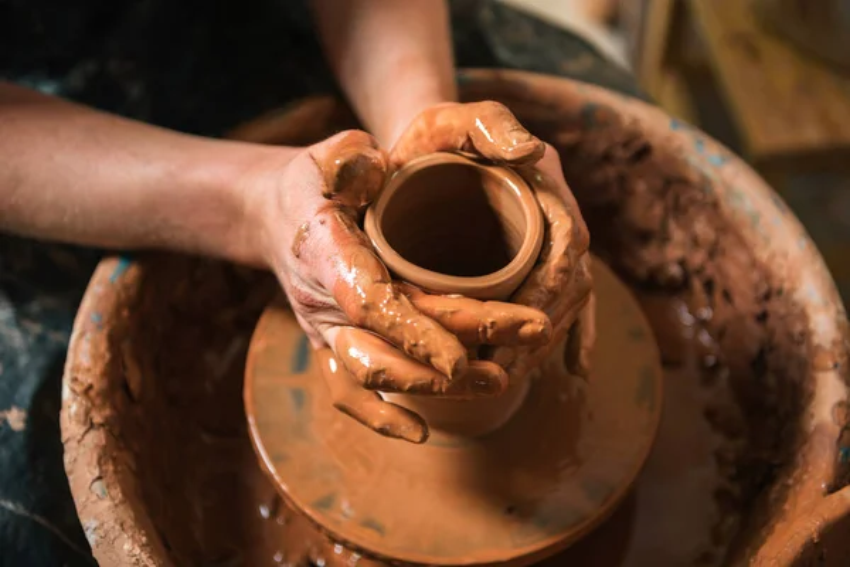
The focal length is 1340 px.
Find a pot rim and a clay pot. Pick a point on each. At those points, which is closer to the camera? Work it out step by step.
Pot rim: pixel (455, 281), depth: about 56.6 cm
Clay pot: pixel (458, 255), depth: about 65.9 cm
Depths: 56.6 < 65.9
Answer: pot rim
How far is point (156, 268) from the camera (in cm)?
71.4
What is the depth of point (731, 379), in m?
0.77
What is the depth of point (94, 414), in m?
0.66
